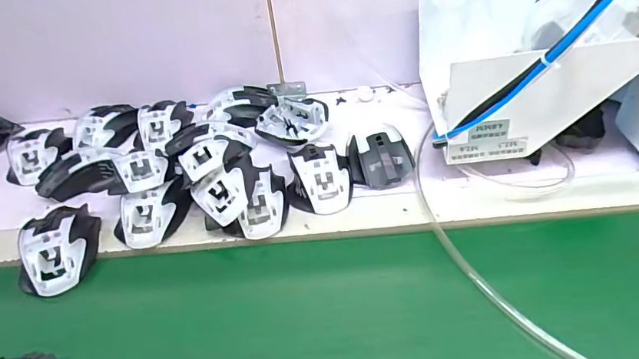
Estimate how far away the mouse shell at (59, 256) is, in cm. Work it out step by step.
Opposite edges: (58, 206), (58, 295)
Physical size ≈ 9.3 cm
Size in the image = 295 - 206 = 89 px
Focal length ≈ 430 px
Depth = focal length * physical size / size in the image = 430 * 9.3 / 89 = 44.9 cm
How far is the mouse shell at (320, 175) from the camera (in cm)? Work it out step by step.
Opposite edges: (320, 145), (320, 215)
Physical size ≈ 8.0 cm
Size in the image = 215 - 145 = 70 px
Depth = focal length * physical size / size in the image = 430 * 8.0 / 70 = 49.1 cm
